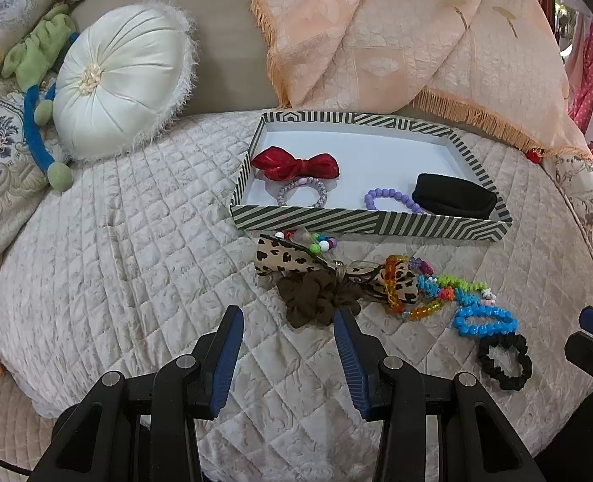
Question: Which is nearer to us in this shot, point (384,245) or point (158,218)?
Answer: Point (384,245).

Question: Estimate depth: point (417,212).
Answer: About 0.276 meters.

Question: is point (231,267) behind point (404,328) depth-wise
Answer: Yes.

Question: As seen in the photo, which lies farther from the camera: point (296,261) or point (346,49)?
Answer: Point (346,49).

